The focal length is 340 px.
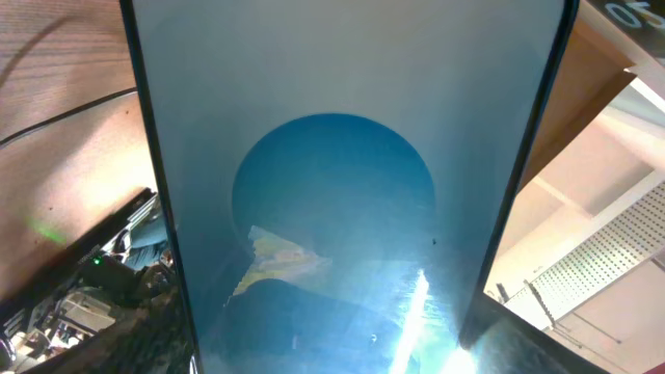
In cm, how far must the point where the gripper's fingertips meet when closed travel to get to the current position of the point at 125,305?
52.0

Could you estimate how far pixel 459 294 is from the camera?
8.7 centimetres

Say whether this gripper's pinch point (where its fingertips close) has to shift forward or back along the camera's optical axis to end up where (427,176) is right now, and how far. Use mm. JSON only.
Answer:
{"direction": "back", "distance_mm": 21}

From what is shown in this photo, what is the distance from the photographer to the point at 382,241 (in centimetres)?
8.2

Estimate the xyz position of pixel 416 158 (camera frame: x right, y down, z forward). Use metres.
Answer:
(0.018, -0.006, 0.073)

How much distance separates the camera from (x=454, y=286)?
0.283 feet

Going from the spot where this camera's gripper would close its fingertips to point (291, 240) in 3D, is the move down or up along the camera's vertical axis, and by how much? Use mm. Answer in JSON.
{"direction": "up", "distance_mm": 21}

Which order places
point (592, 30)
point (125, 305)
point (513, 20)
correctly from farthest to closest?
point (592, 30)
point (125, 305)
point (513, 20)

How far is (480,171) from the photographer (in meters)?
0.07

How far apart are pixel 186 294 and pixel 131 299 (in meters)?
0.50

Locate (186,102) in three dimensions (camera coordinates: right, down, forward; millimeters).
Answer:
(-30, -18, 69)

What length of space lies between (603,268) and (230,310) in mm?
2405

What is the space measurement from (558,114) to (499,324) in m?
0.98

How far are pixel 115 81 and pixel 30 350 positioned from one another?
15.05 inches

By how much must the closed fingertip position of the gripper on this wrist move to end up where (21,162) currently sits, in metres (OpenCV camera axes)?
(-0.268, -0.055, 0.193)

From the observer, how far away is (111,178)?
0.47 meters

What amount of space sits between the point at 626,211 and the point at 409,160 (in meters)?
2.36

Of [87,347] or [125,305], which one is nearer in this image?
[87,347]

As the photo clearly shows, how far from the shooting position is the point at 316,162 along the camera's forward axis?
0.07 m

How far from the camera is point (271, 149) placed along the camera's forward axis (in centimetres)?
7.3

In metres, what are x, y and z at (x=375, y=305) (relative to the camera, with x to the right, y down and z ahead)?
(0.011, 0.032, 0.090)

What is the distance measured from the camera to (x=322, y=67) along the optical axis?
6.6 centimetres

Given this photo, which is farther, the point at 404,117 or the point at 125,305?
the point at 125,305

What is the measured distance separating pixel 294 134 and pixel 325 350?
0.06 m

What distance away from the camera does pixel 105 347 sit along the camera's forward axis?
0.199 feet

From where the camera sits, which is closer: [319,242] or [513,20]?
[513,20]

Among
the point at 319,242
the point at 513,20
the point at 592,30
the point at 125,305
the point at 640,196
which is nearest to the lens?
the point at 513,20
